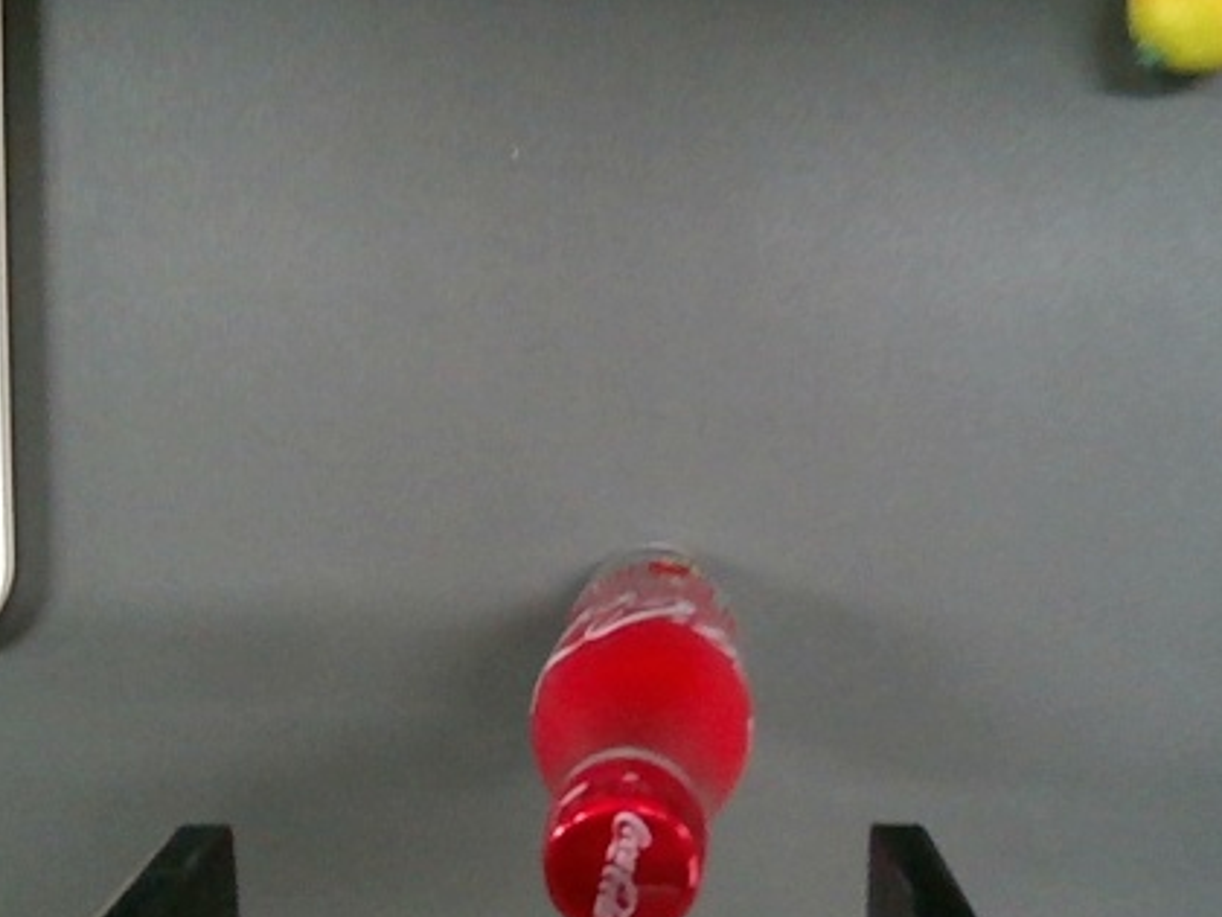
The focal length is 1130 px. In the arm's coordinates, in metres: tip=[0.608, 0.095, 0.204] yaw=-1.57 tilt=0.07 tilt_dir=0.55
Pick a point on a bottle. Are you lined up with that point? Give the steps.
Bottle: at (644, 697)
Spot straight below the gripper: (580, 695)
Offset right in the picture: about 0.013 m
Offset up in the picture: about 0.001 m
Picture right, in the arm's axes = (cos(yaw), sin(yaw)) = (cos(-1.57), sin(-1.57)) = (0.001, -1.000)
Picture up, in the arm's axes = (-sin(yaw), cos(yaw)) = (1.000, 0.001)
Move = offset right * picture right + offset up * picture up = 0.013 * (0.001, -1.000) + 0.001 * (1.000, 0.001) = (0.001, -0.013) m
New position = tip + move = (0.608, 0.095) + (0.001, -0.013) = (0.609, 0.082) m
Distance to move = sqrt(0.001^2 + (-0.013)^2) = 0.013 m
Lined up (within 0.02 m)? 0.013 < 0.02, so yes
